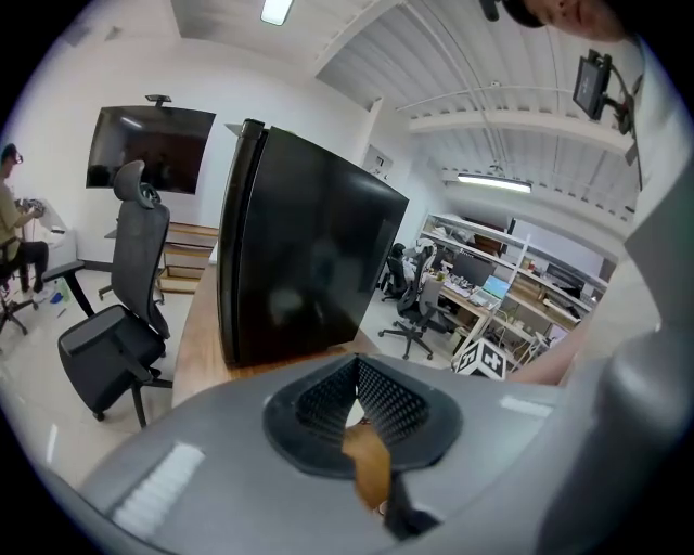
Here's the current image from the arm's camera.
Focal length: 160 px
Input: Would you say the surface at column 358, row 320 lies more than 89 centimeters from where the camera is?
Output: no
